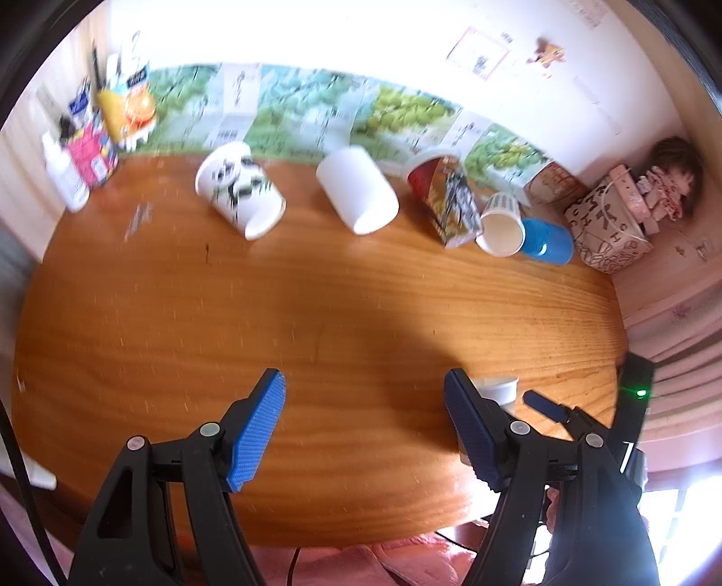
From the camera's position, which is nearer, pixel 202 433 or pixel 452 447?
pixel 202 433

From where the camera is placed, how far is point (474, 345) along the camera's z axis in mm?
305

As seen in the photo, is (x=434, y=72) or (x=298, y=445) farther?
(x=434, y=72)

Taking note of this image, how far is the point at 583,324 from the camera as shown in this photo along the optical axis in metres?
0.40

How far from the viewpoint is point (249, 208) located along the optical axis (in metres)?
0.23

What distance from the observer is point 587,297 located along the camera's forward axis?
0.43 m

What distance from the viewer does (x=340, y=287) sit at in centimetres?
28.4

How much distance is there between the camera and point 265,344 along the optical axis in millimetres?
242

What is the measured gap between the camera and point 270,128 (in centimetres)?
34.3

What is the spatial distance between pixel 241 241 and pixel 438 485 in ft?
1.08

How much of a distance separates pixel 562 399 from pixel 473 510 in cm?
21.9

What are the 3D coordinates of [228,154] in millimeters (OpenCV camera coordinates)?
(-132, -145, 223)

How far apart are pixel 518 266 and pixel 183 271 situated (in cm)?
45.0

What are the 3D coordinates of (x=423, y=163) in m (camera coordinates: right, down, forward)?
(0.075, -0.167, 0.303)

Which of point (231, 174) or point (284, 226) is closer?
point (231, 174)

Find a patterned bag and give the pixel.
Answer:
[607,226]

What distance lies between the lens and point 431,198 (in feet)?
1.02

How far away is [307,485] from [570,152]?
662 mm
